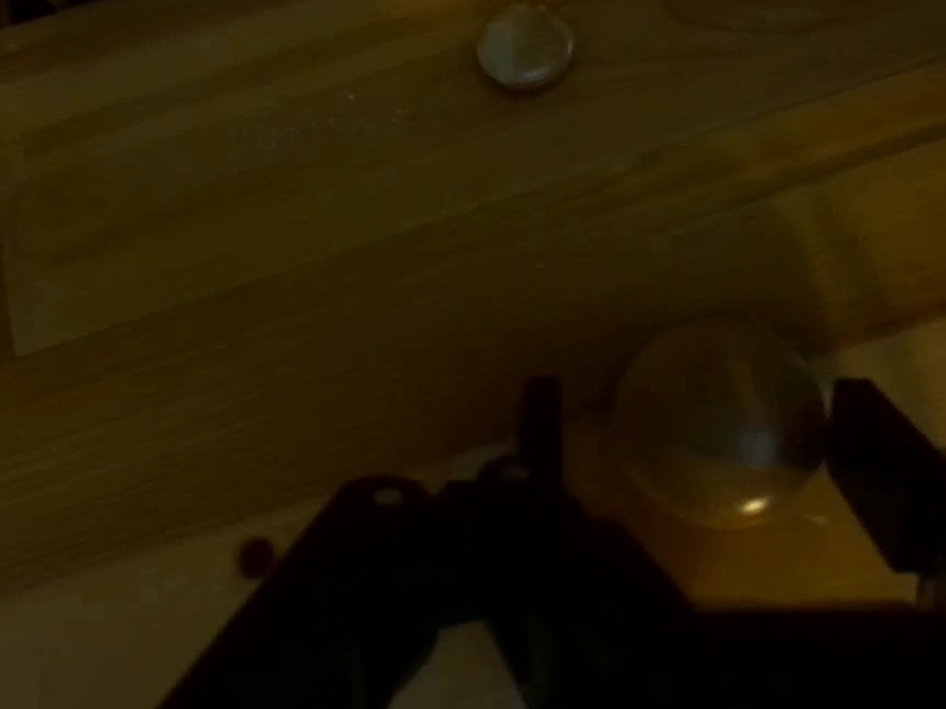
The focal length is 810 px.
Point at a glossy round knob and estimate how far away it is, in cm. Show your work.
Location: (720, 429)
Edges: (644, 348), (792, 496)
Size in pixels = sqrt((792 - 644)^2 + (496 - 348)^2) = 209 px
Actual size ≈ 4.6 cm
Depth = focal length * actual size / size in pixels = 810 * 4.6 / 209 = 17.8 cm
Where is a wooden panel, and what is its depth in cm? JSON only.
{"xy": [281, 170], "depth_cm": 37.7}
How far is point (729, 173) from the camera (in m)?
0.211
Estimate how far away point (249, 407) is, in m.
0.205
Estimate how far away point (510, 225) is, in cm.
21.0
